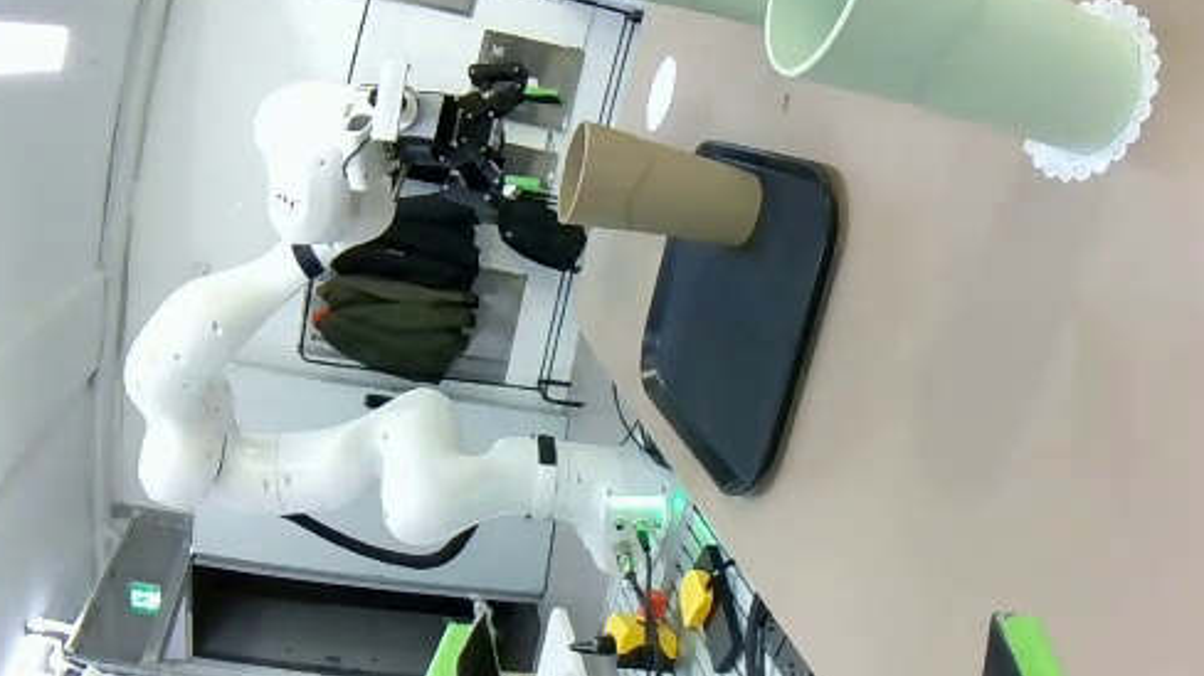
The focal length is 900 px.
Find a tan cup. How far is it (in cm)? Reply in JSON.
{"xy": [625, 181], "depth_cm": 68.5}
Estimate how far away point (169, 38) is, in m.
3.651
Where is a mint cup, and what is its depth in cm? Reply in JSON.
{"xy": [894, 8], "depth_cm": 31.0}
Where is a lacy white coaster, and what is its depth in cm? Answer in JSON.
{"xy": [1064, 164], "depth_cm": 41.5}
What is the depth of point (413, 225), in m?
4.139
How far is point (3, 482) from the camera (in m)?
2.702
